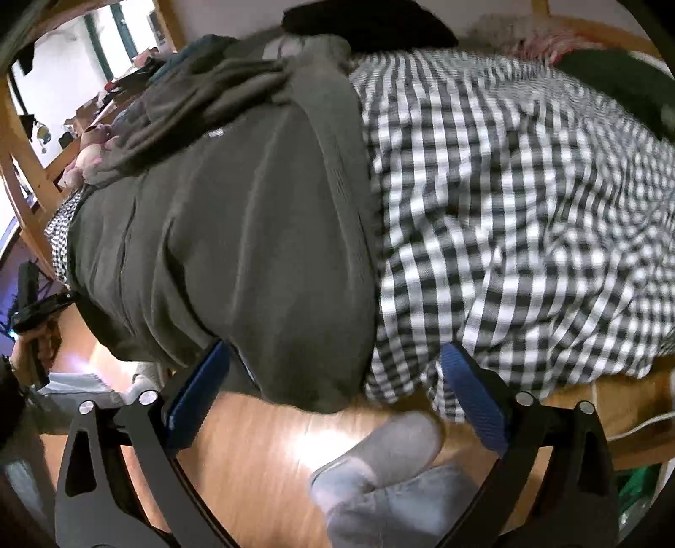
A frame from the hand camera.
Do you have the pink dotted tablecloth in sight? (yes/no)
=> No
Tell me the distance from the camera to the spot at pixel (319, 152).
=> 0.187 meters
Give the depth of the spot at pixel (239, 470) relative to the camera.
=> 0.436 meters
